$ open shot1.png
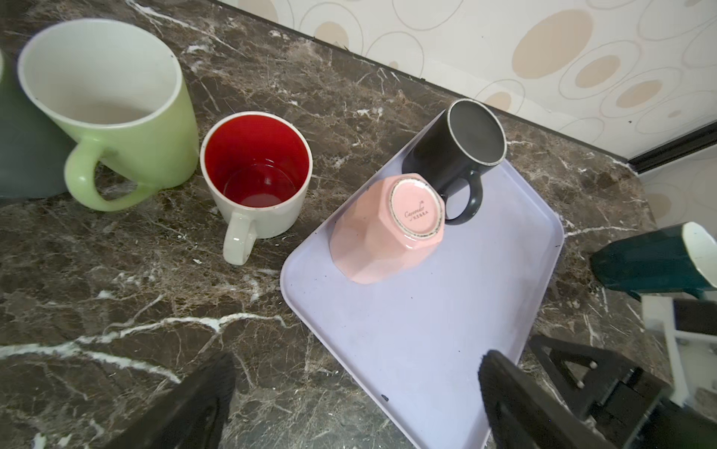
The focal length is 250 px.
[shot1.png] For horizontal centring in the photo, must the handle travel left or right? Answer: Right.
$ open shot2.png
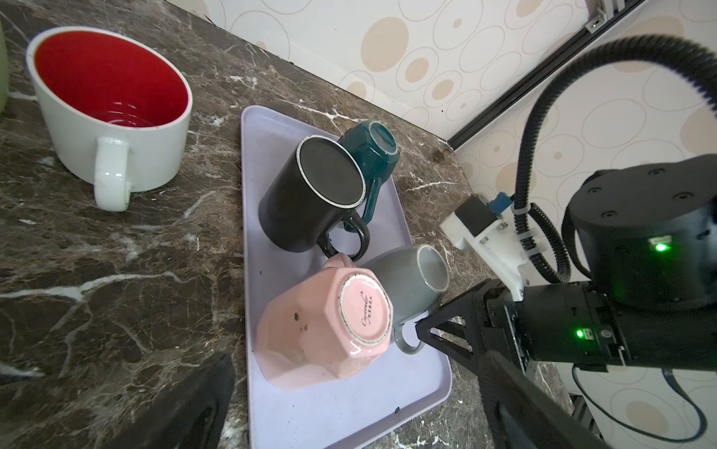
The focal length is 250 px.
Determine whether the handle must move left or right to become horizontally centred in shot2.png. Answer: Right.
